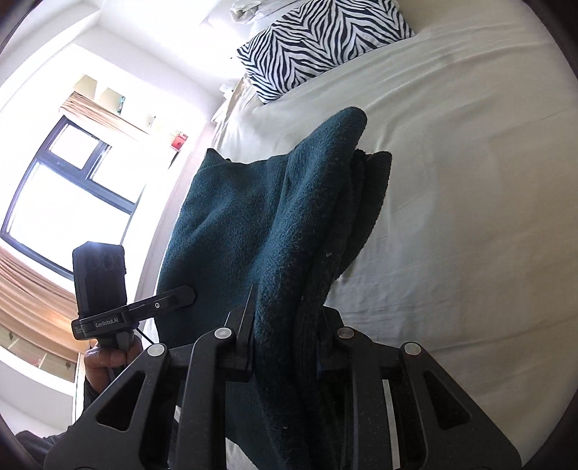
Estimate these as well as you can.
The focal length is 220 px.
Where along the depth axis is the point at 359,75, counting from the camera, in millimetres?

419

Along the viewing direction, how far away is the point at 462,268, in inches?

6.5

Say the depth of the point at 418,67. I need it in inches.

11.5

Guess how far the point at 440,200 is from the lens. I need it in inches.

8.2

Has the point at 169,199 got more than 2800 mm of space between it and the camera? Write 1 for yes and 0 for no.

0

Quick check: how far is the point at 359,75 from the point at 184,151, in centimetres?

201.1

